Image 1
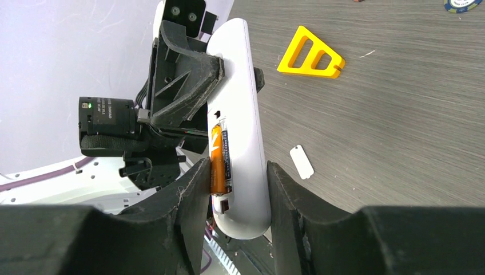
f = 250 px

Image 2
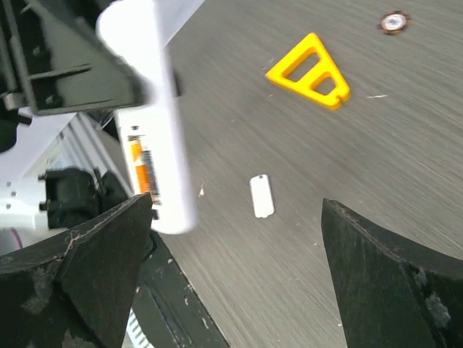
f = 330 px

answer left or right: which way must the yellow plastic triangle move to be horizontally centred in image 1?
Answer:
left
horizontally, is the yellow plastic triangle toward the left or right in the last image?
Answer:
right
